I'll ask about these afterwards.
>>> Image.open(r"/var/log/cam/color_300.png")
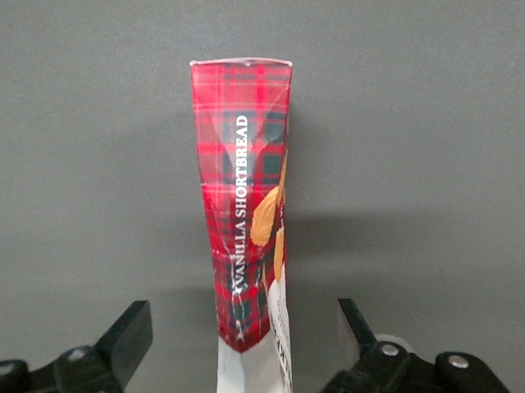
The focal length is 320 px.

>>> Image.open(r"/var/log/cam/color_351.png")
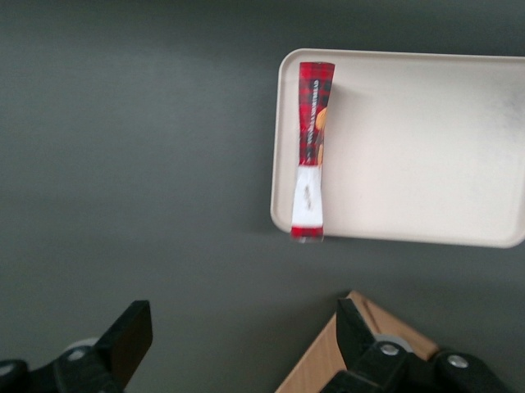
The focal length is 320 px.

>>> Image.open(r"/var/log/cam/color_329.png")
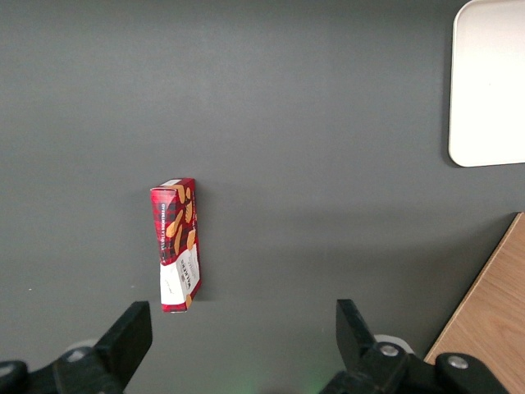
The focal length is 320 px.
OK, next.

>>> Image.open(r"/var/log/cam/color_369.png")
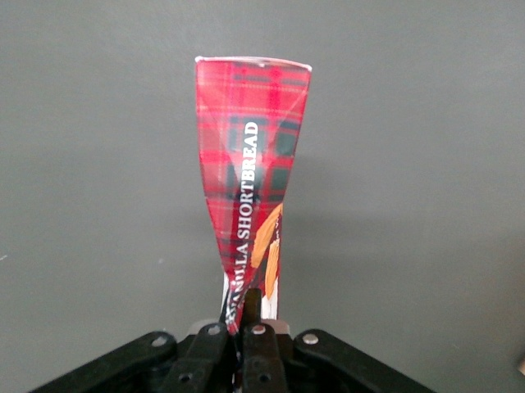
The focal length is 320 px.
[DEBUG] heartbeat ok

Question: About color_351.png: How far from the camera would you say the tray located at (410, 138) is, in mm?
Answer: about 462 mm

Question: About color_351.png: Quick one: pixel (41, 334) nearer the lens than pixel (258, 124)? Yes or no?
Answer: no

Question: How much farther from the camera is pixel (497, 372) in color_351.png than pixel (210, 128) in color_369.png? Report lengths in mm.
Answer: 395 mm

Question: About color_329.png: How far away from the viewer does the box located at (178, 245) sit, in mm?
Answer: about 525 mm

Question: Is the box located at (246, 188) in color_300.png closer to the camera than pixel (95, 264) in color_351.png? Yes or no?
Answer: yes

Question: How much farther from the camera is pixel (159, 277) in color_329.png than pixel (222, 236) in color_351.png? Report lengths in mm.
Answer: 121 mm

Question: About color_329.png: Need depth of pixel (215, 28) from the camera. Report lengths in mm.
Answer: about 525 mm

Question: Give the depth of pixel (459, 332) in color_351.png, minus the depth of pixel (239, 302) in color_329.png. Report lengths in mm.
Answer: -136 mm

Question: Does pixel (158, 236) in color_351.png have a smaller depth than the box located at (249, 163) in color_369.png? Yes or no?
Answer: no

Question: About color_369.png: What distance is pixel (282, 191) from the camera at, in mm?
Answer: about 115 mm

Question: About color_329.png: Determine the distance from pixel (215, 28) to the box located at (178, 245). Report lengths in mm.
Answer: about 365 mm

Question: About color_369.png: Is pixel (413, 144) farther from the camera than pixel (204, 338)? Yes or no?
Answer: yes

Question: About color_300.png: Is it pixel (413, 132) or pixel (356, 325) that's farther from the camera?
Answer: pixel (413, 132)

